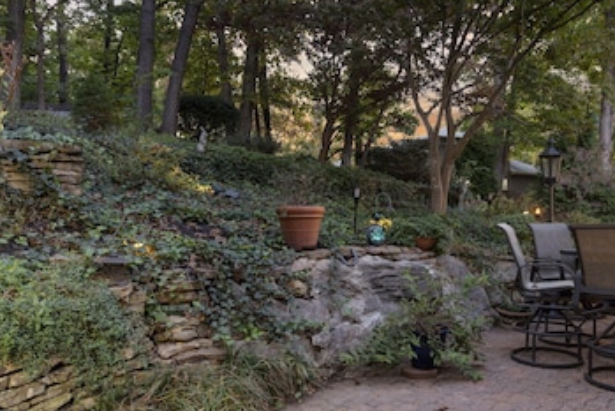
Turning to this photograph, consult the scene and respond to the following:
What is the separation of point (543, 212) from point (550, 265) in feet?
20.4

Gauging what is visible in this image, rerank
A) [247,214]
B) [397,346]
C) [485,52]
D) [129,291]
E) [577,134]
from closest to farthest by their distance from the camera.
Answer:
[129,291] → [397,346] → [247,214] → [485,52] → [577,134]

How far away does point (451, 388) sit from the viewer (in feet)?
11.0

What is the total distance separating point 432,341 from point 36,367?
8.15 ft

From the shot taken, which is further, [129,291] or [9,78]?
[9,78]

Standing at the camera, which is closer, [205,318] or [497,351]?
[205,318]

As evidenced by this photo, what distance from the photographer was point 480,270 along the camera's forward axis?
19.5 ft

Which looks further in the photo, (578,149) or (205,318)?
(578,149)

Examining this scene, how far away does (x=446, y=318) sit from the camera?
376cm

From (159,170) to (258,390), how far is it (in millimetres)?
3316

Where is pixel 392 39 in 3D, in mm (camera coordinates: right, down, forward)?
(1266, -2424, 7455)

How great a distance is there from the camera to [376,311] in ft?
14.1

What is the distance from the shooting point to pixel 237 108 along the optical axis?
13.2 meters

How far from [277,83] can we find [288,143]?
3479 millimetres

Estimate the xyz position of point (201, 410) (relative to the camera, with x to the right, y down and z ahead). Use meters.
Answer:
(-0.45, 0.91, 2.39)

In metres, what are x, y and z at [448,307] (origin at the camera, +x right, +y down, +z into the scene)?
(1.12, 0.80, 3.93)

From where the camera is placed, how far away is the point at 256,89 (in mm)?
13883

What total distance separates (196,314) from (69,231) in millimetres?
1240

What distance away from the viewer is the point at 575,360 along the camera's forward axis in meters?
3.97

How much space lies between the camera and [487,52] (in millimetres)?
7915

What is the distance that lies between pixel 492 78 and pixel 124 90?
649 centimetres

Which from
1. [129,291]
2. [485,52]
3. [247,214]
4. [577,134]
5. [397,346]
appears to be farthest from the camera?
[577,134]

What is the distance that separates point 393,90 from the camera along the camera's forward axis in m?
9.84
